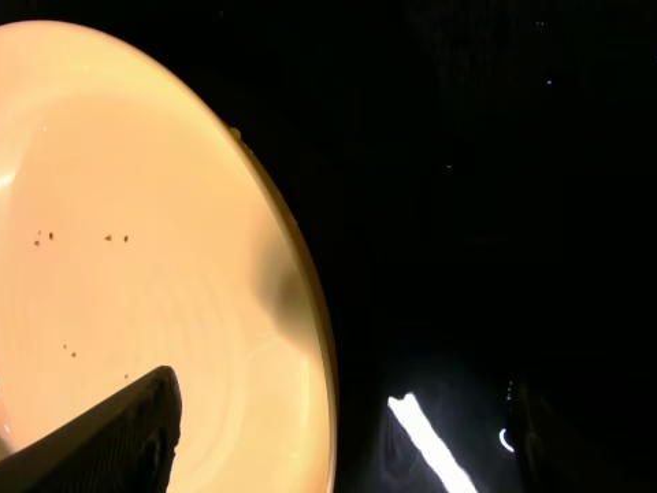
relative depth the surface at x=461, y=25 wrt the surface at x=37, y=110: -5cm
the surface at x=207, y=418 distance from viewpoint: 13cm
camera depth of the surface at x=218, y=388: 12cm
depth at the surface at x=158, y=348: 13cm
